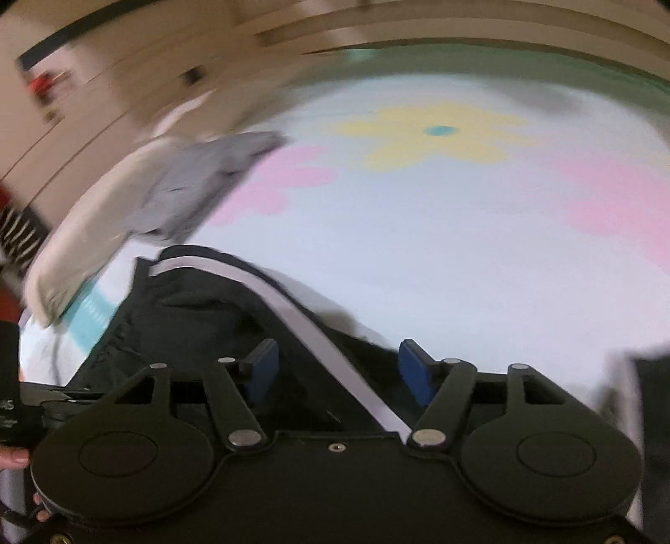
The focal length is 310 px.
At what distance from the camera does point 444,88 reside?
53.2cm

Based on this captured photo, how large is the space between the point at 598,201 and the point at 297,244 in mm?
361

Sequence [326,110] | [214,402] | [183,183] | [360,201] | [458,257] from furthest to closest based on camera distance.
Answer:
[326,110], [183,183], [360,201], [458,257], [214,402]

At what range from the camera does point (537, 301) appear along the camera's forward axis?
0.737ft

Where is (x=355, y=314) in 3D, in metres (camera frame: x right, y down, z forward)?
(0.011, 0.028, 0.268)

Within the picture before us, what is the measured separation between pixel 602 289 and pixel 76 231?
0.769 meters

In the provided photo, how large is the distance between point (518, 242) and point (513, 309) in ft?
0.255

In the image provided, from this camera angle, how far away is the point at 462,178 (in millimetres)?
342

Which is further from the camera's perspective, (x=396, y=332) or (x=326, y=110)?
(x=326, y=110)

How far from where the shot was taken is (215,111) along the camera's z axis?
0.658 metres

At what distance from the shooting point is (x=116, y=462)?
40mm

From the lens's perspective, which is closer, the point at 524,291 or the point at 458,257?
the point at 524,291

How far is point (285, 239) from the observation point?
0.355 m

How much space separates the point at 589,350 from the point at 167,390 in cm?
26.7

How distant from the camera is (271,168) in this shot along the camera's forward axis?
47.9 cm

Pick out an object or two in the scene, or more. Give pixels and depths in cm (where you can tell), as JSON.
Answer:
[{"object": "pants", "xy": [201, 317]}, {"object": "flower-print sheet", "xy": [440, 209], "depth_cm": 31.8}, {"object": "folded grey garment", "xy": [201, 184], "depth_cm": 44.5}, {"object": "wooden rail", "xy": [377, 33], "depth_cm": 75.7}, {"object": "beige pillow", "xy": [84, 242], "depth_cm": 42.9}]

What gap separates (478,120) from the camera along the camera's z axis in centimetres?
42.0

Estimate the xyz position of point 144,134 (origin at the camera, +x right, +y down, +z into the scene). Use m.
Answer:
(-0.581, -0.433, 0.702)
